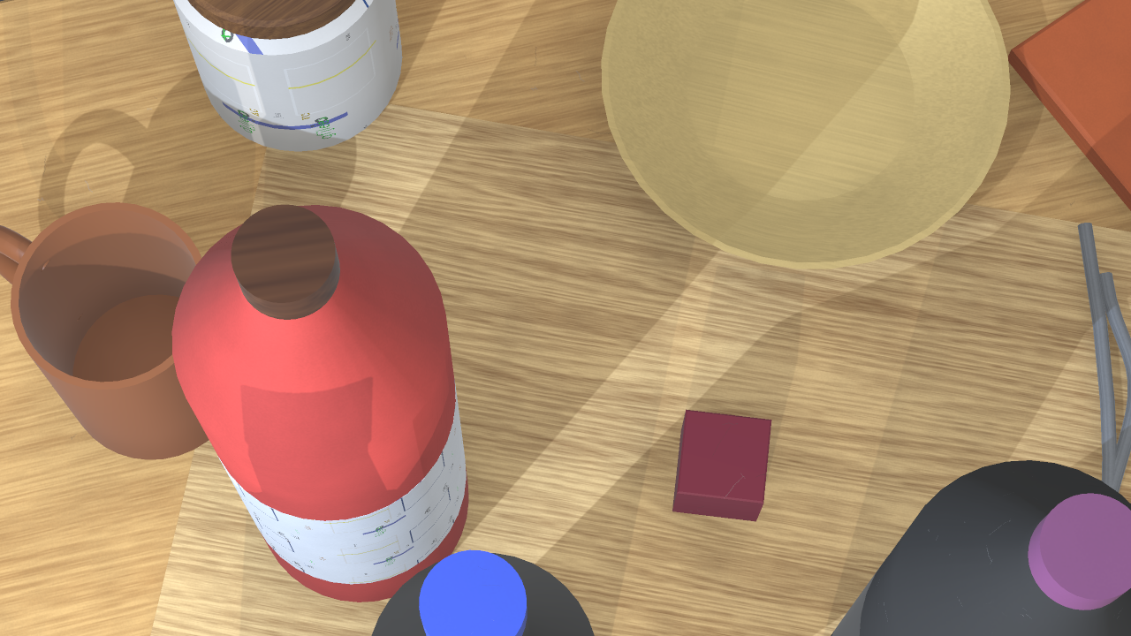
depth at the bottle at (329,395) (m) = 0.694
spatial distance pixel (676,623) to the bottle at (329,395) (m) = 0.287
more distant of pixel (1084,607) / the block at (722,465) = block at (722,465)
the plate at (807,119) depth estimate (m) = 1.000
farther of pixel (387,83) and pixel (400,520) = pixel (387,83)
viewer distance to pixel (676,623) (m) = 0.936
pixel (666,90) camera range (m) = 0.998
